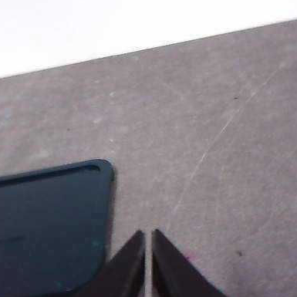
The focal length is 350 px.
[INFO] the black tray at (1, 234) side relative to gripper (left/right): left
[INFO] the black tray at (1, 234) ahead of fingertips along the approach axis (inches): 6.4
